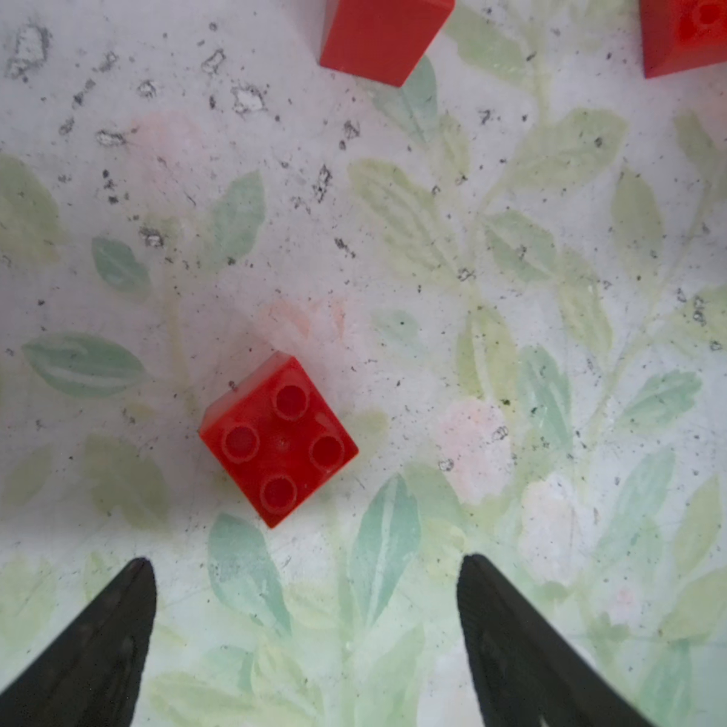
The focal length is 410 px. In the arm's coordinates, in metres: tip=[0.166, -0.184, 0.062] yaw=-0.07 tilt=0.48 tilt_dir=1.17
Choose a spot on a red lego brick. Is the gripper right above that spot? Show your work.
Red lego brick: at (274, 432)
Where the gripper would land: (288, 497)
Gap right in the image ≈ -0.007 m
Gap up in the image ≈ 0.031 m
Image right, in the arm's axes = (cos(yaw), sin(yaw)) = (cos(-0.07), sin(-0.07)) = (0.998, -0.070)
Image up, in the arm's axes = (-sin(yaw), cos(yaw)) = (0.070, 0.998)
Move = gap right × image right + gap up × image up = -0.007 × (0.998, -0.070) + 0.031 × (0.070, 0.998) = (-0.005, 0.031) m
New position = tip + move = (0.166, -0.184) + (-0.005, 0.031) = (0.161, -0.153) m
Length of the move = √((-0.005)² + 0.031²) = 0.031 m
Lined up (within 0.02 m)? 0.031 ≥ 0.02, so no
